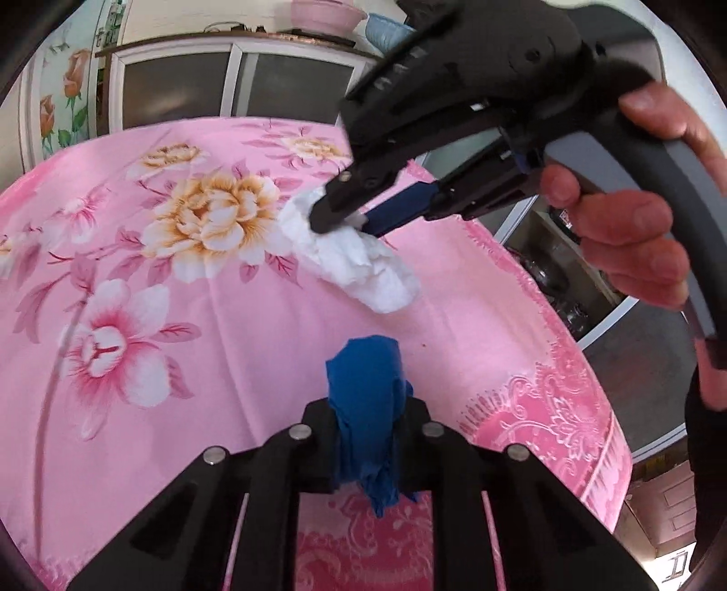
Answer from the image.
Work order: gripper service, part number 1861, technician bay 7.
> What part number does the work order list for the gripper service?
The work order lists part number 1861.
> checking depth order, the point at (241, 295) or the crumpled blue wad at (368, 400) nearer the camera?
The crumpled blue wad at (368, 400)
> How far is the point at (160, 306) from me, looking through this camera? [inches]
5 inches
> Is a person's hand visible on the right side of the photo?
Yes, a hand is visible on the right, holding a black and grey device.
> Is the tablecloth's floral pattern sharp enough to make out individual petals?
Yes, the petals of the larger flowers can be made out clearly.
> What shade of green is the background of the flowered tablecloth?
The tablecloth's background is not green; it is pink.
